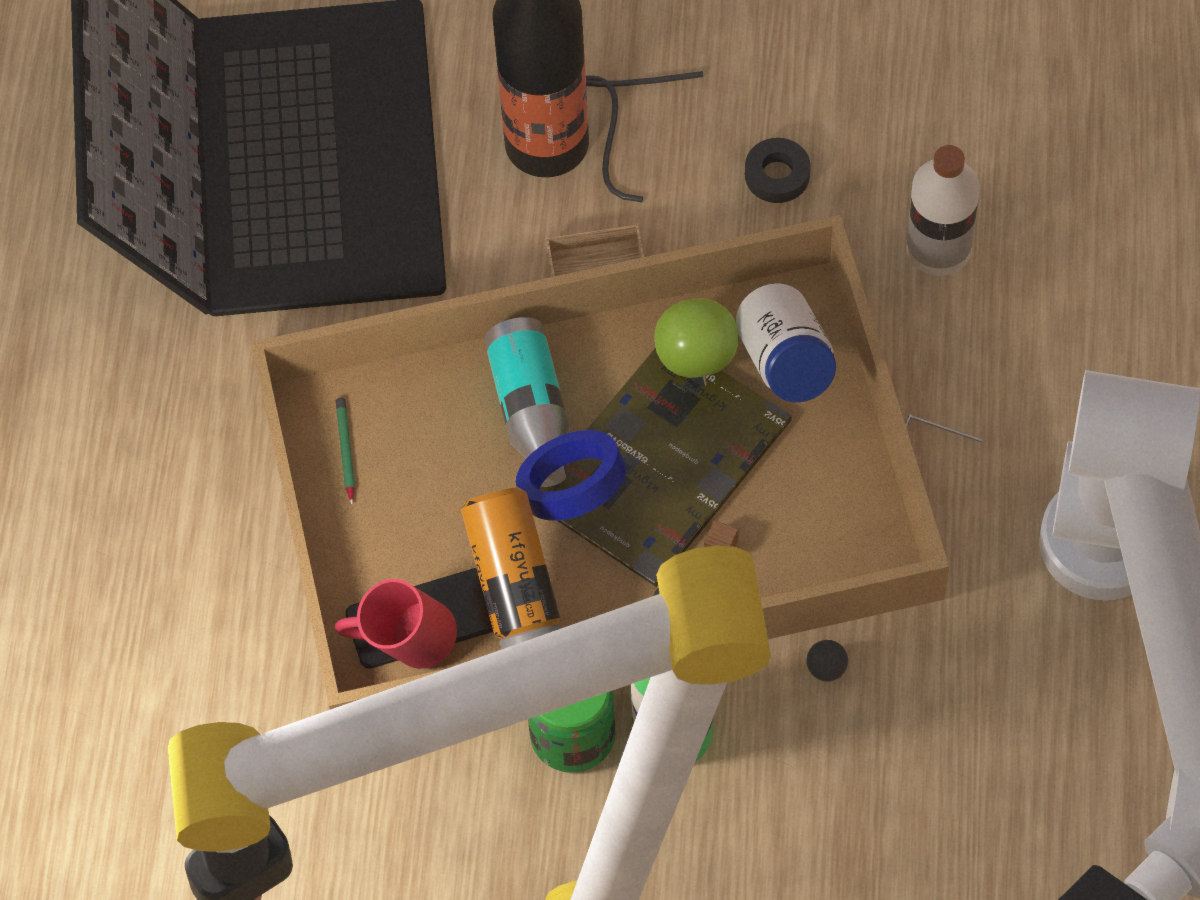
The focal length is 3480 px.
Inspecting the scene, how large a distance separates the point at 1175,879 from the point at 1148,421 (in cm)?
40.7

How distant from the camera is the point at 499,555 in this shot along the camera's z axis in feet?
10.736

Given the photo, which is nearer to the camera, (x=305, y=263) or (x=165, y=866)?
(x=165, y=866)

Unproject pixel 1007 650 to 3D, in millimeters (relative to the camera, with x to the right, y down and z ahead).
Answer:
(391, 192, 3342)

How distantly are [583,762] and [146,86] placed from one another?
0.842 meters

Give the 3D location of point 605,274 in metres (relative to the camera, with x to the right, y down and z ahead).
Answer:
(0.005, -0.174, 3.458)

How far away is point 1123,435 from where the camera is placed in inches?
118.04

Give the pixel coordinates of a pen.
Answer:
(345,447)

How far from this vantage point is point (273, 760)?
8.694 feet

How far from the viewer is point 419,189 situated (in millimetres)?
3582

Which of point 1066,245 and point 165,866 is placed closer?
point 165,866

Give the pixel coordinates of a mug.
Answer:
(403, 624)

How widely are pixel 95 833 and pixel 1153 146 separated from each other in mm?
1284

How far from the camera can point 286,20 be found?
3682 mm

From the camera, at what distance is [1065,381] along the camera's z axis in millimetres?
3474

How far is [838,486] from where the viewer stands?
3424 mm

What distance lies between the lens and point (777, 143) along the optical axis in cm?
358.8

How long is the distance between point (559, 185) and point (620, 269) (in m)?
0.175
